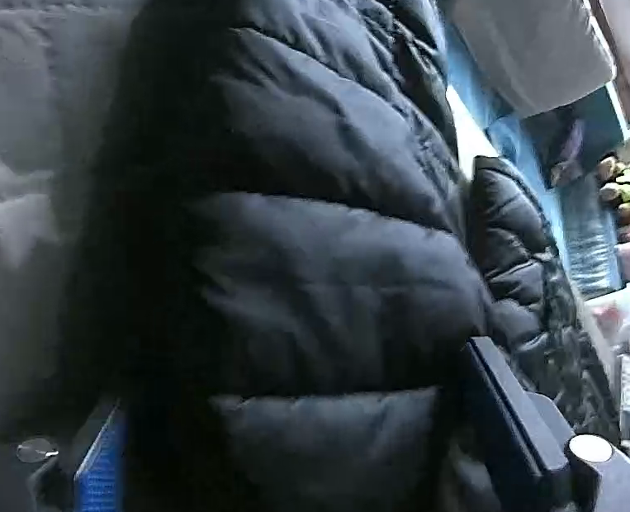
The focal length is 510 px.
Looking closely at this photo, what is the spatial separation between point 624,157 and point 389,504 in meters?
2.29

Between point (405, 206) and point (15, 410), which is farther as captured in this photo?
point (405, 206)

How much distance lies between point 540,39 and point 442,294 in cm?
167.8

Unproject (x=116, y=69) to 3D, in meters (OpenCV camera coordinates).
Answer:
(-0.053, -0.049, 0.122)

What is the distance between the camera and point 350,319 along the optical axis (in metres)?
0.10

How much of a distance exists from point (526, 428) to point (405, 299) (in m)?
0.04

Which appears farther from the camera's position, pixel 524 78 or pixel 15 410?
pixel 524 78

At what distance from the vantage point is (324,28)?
124 millimetres

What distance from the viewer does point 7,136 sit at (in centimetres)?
9.8

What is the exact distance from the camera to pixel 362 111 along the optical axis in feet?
0.39

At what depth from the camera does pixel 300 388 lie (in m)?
0.10

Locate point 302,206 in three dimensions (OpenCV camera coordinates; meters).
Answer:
(-0.003, -0.010, 0.105)

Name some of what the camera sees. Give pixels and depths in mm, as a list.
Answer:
- jacket (281, 135): 105 mm

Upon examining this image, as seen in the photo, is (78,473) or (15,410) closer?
(78,473)

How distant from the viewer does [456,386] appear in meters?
0.11

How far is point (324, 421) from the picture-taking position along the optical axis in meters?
0.10

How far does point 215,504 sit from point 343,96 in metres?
0.10

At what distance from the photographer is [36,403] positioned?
0.318ft
